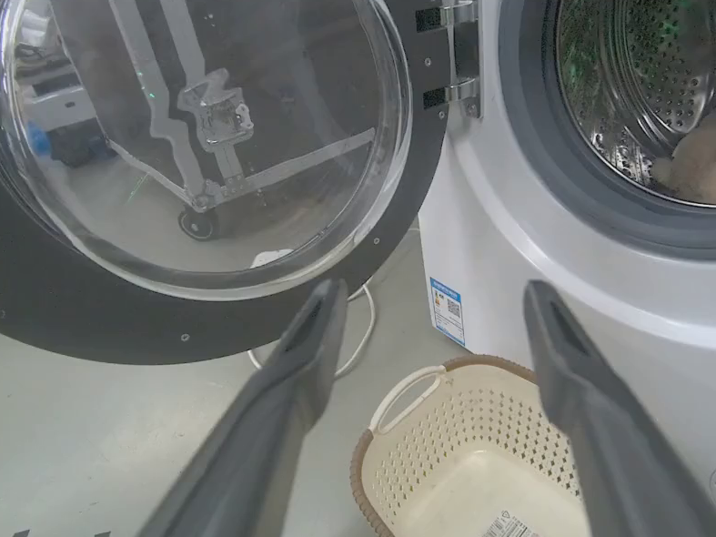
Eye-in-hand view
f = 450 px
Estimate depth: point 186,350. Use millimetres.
442
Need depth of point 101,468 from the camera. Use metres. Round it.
0.72
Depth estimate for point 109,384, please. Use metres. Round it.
0.87
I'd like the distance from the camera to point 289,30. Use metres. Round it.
0.38
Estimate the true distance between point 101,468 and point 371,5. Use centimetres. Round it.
74
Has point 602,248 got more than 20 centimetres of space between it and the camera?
yes
